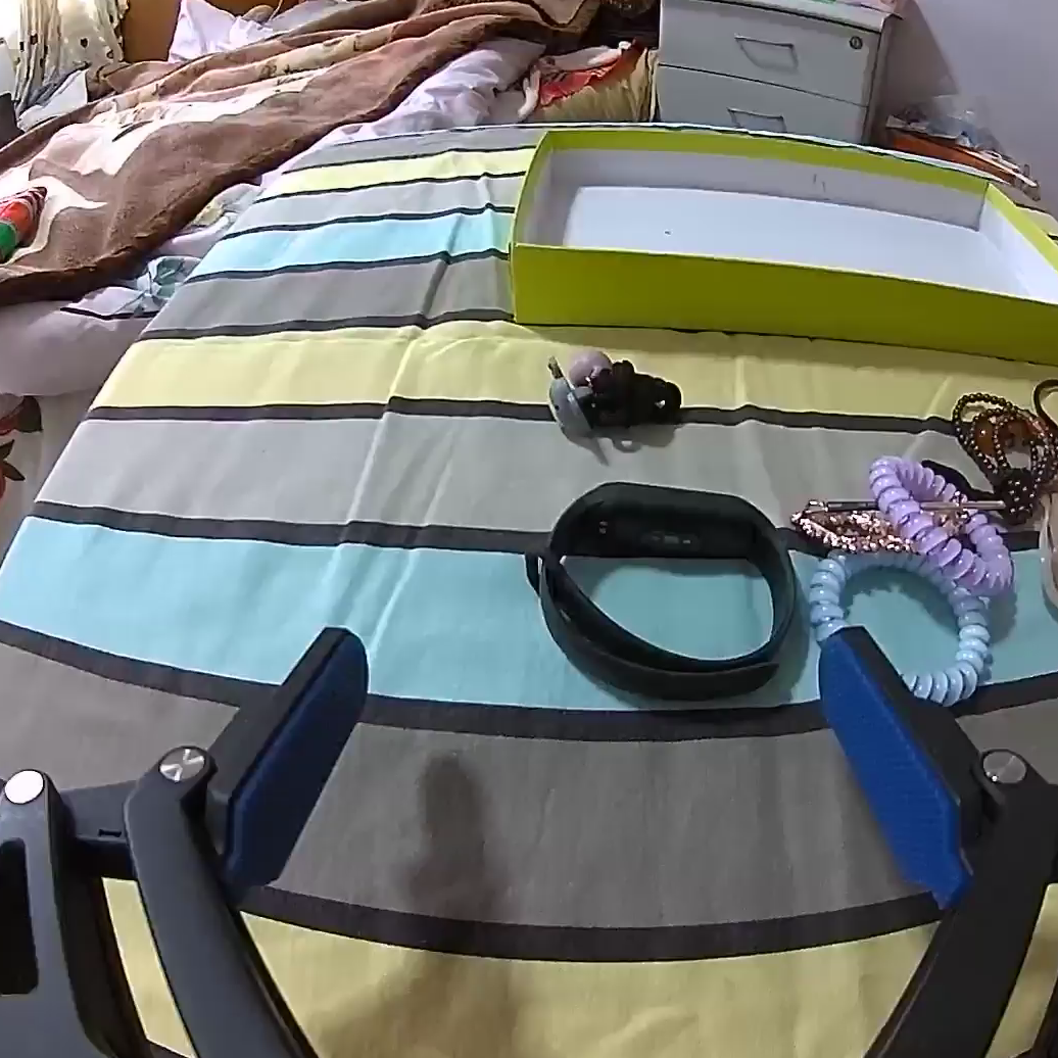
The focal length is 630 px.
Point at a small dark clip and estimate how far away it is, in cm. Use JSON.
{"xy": [611, 392], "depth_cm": 19.3}
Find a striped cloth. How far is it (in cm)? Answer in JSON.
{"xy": [417, 780], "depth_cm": 12.3}
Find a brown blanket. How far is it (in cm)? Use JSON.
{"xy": [90, 188], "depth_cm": 58.2}
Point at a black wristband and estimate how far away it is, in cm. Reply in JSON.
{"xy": [672, 607], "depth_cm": 15.6}
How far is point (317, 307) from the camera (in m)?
0.250
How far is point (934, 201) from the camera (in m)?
0.321
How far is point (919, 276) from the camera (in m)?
0.274
